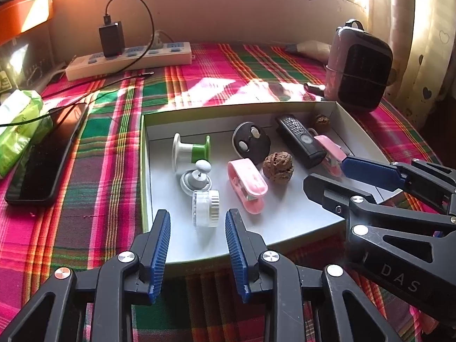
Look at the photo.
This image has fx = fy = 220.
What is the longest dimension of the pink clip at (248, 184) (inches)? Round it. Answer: It measures roughly 2 inches.
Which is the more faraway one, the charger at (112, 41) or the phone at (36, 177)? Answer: The farther one is the charger.
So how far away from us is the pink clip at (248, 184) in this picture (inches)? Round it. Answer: The pink clip at (248, 184) sits about 6 inches away.
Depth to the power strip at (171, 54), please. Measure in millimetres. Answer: Its depth is about 359 millimetres.
